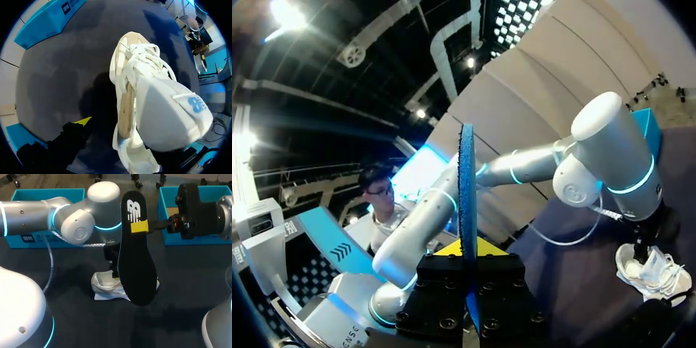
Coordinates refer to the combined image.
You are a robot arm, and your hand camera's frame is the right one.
Say which is more distant from the camera: pixel <349, 82> or pixel <395, 267>. Return JSON. Answer: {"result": "pixel <349, 82>"}
If you measured from the camera, would pixel <516, 224> or pixel <569, 238> be closer? Return JSON. Answer: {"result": "pixel <569, 238>"}
Is it more than 1 metre from the camera to pixel <445, 162>? Return JSON. Answer: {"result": true}
Say which is more distant from the camera: pixel <533, 288> or pixel <450, 38>. Return JSON. Answer: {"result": "pixel <450, 38>"}
